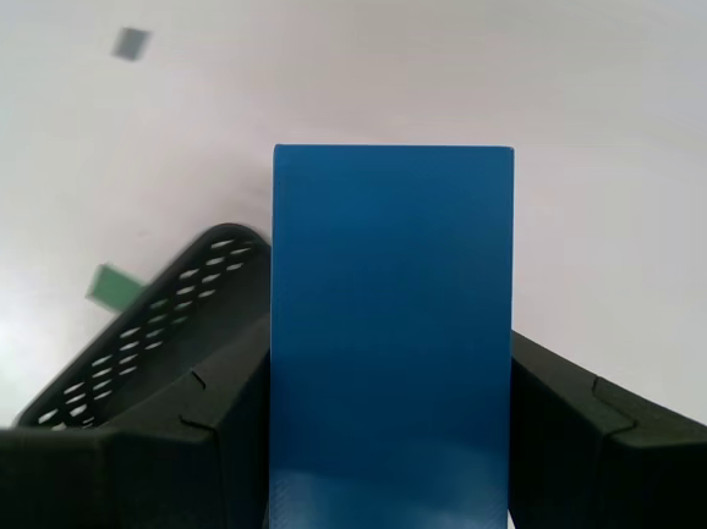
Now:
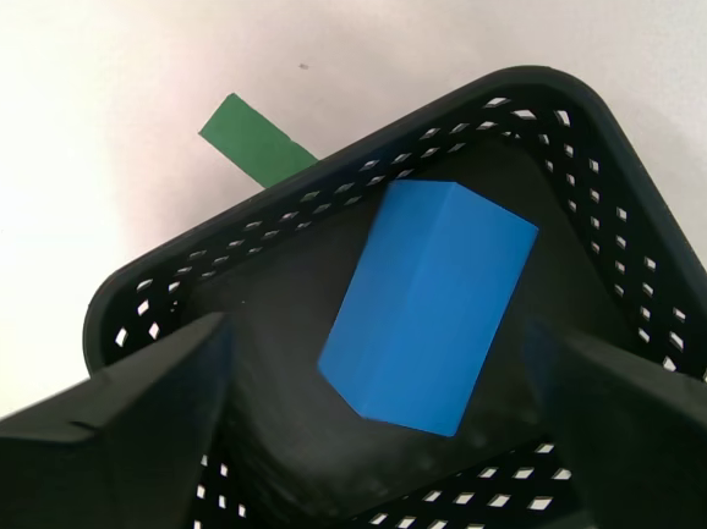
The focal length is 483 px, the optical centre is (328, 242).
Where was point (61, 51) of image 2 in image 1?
out of view
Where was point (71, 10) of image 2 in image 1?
out of view
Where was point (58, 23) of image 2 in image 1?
out of view
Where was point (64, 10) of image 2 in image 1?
out of view
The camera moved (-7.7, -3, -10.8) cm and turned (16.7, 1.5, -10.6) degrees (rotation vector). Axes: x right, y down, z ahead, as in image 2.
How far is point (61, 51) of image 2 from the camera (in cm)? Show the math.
Match in image 1: out of view, so can't triangulate
Estimated depth ≈ 24.3 cm
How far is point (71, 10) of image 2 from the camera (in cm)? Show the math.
Match in image 1: out of view, so can't triangulate
Estimated depth ≈ 24.6 cm
